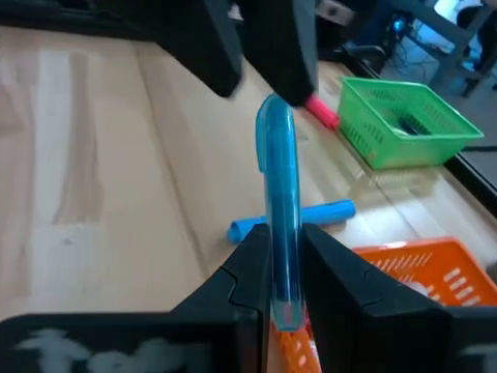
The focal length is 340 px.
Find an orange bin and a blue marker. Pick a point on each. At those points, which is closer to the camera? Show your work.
Orange bin: at (434, 263), depth ~ 24.6 cm
Blue marker: at (275, 127), depth ~ 12.9 cm
Compare the depths: 12.9 < 24.6
Closer to the camera: blue marker
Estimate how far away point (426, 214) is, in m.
0.35
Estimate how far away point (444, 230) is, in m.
0.34
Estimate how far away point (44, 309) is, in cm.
18.6
